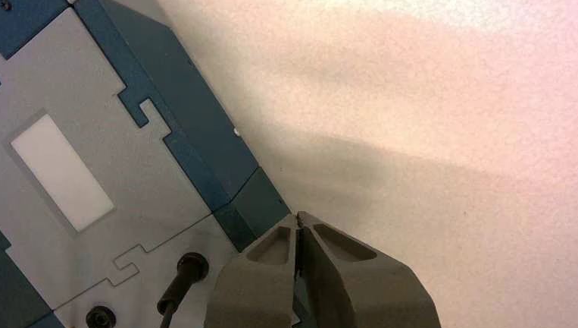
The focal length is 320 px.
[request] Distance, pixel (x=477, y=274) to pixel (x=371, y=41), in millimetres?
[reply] 170 mm
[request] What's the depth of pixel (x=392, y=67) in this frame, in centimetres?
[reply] 19.8 cm
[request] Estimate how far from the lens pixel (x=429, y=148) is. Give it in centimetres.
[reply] 20.6 cm
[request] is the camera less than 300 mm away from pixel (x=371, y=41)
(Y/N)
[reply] Y
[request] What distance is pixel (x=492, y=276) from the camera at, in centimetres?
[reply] 22.0 cm
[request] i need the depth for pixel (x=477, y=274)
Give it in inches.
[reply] 8.7 in
